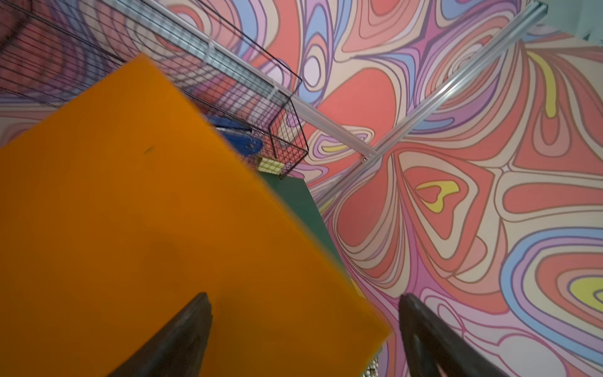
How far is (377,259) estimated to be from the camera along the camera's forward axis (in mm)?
688

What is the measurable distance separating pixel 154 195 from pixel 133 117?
0.198 feet

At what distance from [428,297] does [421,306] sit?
61.0 centimetres

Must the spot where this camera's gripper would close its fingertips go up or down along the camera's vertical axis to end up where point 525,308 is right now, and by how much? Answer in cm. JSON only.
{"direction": "down", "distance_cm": 18.8}

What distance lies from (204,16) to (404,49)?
1.442 ft

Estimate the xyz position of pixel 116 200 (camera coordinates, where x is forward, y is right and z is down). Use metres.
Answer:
(0.123, -0.109, 0.008)

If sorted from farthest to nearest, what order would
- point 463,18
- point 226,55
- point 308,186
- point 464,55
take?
point 308,186 → point 464,55 → point 463,18 → point 226,55

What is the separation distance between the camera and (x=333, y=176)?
0.810m

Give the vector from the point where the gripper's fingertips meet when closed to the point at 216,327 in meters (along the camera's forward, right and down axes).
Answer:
(0.001, -0.040, 0.011)

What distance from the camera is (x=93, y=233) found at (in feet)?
0.385

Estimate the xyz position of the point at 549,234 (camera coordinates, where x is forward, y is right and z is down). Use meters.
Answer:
(0.429, 0.506, 0.095)

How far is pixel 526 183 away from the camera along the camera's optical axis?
0.468m

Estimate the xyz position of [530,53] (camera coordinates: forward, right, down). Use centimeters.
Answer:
(50.5, 55.0, -29.8)

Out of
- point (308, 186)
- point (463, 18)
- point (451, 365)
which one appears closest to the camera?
point (451, 365)

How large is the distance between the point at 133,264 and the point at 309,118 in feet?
1.546

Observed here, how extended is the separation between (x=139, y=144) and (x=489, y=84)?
0.765m

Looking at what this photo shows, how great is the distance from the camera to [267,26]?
39.3 cm

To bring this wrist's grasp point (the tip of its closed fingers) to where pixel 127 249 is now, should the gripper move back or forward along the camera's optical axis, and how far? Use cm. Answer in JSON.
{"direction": "forward", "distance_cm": 1.8}

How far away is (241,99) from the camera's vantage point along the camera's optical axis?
1.557 feet

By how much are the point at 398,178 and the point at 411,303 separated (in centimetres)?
66.3

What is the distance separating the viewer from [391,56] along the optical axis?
1.682ft

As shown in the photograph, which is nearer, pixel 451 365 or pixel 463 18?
pixel 451 365

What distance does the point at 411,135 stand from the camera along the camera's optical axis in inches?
26.95

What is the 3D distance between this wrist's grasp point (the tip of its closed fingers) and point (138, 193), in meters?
0.110

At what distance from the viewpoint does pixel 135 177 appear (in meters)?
0.127

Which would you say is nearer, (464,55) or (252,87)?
(252,87)

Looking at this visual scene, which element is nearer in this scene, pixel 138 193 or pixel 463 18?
pixel 138 193
